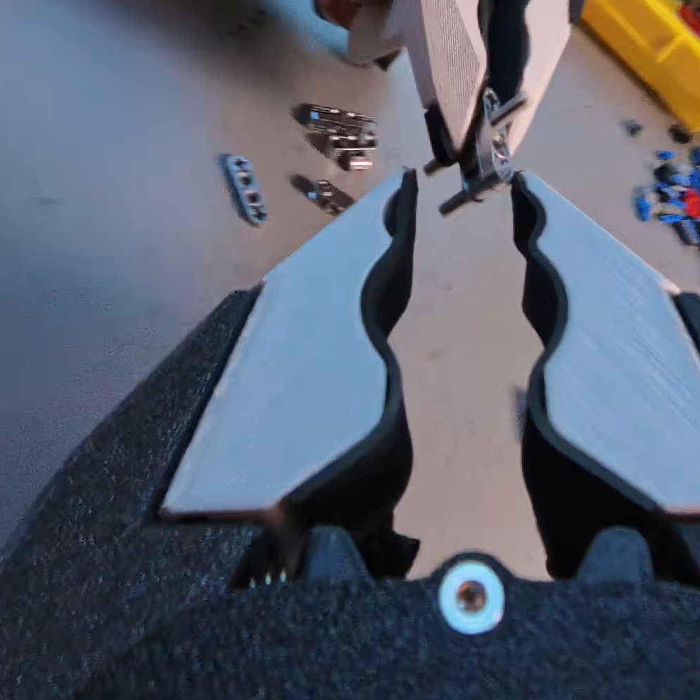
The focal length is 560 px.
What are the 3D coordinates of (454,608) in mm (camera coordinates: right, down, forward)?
(11, 23, 57)

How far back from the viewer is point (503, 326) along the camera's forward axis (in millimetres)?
232

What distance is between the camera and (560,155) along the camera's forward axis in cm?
29.0

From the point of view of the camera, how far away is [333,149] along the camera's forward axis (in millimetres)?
234

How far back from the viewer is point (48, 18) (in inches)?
8.76

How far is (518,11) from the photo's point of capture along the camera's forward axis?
143 millimetres

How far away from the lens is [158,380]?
0.09m

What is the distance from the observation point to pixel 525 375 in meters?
0.23

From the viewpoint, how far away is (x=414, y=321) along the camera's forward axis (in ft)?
0.73

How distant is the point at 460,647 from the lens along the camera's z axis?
0.06 m
